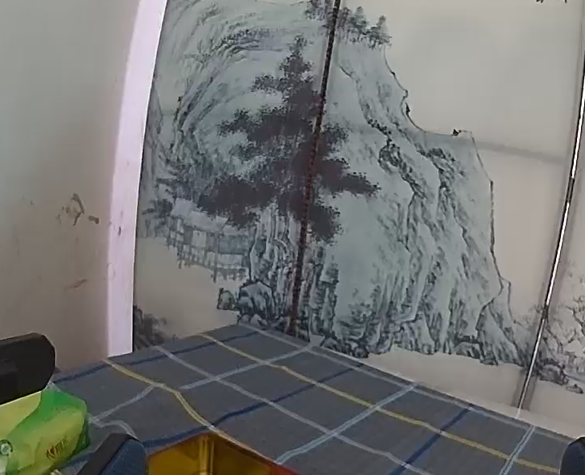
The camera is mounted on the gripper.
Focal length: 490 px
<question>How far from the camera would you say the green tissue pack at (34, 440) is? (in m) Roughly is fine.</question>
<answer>0.39m.</answer>
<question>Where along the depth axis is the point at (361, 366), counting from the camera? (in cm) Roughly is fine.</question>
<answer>82cm.</answer>
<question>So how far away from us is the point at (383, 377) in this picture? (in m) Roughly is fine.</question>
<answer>0.78m.</answer>
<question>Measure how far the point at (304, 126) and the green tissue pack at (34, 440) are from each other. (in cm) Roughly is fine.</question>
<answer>78cm.</answer>
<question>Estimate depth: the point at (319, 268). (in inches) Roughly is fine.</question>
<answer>39in.</answer>
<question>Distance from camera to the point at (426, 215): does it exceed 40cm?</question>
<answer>Yep.</answer>
